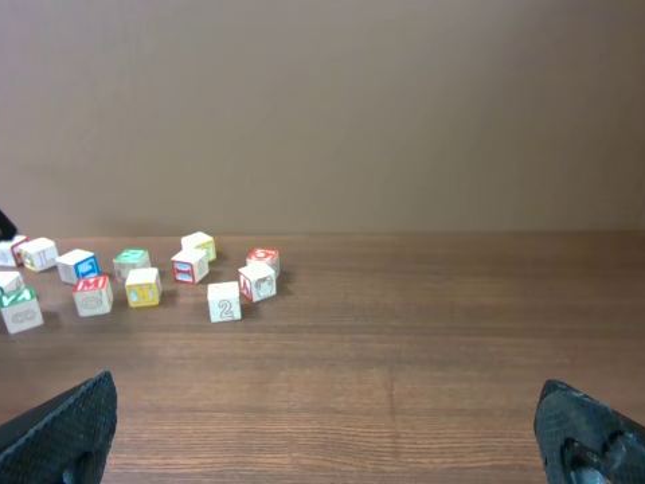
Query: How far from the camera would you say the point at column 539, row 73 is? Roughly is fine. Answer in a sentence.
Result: It's about 0.55 m away.
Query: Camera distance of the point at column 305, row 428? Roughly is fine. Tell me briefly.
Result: Roughly 0.32 m from the viewpoint.
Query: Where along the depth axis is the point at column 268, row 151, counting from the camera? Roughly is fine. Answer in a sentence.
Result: That's 0.59 m.
